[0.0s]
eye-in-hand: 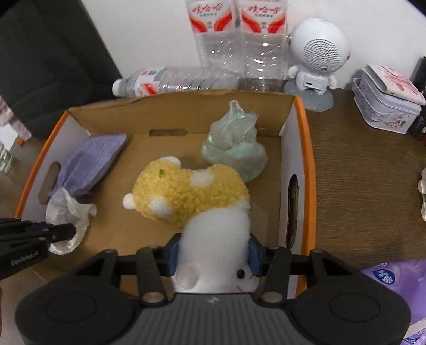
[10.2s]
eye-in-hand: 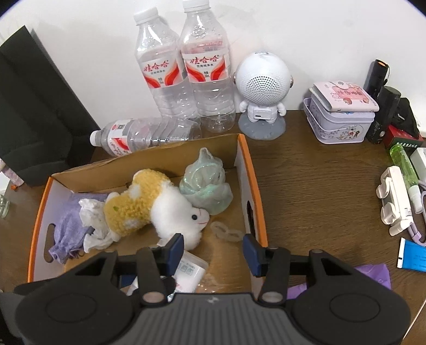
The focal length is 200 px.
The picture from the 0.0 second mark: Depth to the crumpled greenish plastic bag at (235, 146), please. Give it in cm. 18.9 cm
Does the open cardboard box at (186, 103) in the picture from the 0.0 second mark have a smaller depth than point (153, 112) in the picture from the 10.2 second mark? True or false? true
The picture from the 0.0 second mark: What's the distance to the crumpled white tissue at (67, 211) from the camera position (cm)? 18.7 cm
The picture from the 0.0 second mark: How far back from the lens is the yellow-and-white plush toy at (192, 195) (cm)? 15.5 cm
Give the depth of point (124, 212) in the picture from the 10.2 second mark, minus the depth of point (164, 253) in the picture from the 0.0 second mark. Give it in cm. 13.2 cm
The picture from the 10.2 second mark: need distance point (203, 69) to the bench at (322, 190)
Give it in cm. 23.3 cm
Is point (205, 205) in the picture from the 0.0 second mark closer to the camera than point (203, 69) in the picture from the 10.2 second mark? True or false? true
